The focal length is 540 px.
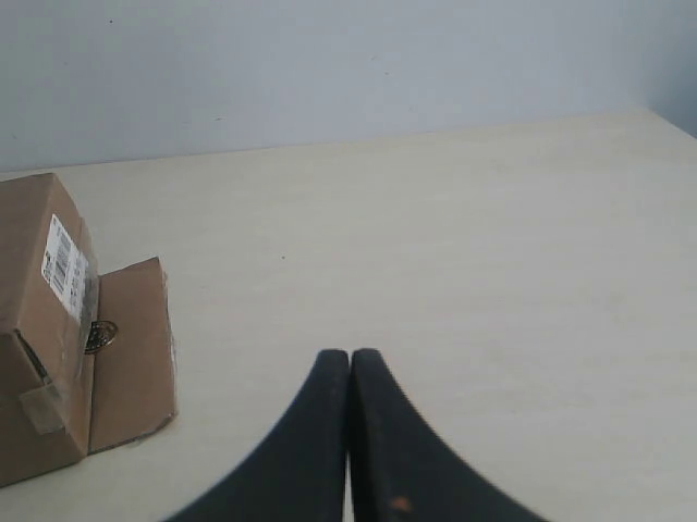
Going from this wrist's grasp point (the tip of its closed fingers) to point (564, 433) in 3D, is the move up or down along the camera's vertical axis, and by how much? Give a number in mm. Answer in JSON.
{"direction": "down", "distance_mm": 81}

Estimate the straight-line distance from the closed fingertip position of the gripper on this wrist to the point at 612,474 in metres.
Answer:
0.24

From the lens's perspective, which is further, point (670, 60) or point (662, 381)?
point (670, 60)

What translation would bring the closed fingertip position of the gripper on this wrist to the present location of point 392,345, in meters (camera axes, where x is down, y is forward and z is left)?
(0.043, 0.265, -0.033)

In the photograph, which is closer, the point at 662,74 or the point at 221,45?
the point at 221,45

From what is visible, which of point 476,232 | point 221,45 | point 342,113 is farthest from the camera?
point 342,113

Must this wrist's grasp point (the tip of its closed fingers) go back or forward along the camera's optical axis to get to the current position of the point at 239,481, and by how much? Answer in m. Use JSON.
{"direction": "back", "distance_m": 0.052}

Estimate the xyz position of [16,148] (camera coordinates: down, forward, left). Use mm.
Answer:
(-113, 660, 401)

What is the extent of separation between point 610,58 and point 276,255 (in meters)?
0.49

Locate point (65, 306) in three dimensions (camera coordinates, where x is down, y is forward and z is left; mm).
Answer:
(40, 333, 173)

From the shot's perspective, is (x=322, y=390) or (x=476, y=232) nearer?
(x=322, y=390)

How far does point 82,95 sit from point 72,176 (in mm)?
99

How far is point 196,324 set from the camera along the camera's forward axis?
1.372 ft

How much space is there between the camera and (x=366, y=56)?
24.98 inches

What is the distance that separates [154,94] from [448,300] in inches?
17.11

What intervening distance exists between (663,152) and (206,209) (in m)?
0.51

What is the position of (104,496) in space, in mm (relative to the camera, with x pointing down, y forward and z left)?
(143, 304, 136)

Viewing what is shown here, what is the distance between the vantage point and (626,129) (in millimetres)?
659

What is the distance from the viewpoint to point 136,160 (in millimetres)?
684

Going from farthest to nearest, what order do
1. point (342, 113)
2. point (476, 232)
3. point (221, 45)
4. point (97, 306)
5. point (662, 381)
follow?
point (342, 113)
point (221, 45)
point (476, 232)
point (97, 306)
point (662, 381)

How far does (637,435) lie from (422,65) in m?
0.47

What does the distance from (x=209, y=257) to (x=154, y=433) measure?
190 millimetres

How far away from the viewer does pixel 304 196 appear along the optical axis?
1.897 ft

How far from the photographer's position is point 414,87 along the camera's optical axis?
66.2 centimetres

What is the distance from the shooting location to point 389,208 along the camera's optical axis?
54.4 centimetres

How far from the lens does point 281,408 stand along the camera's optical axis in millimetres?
345

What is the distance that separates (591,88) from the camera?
687mm
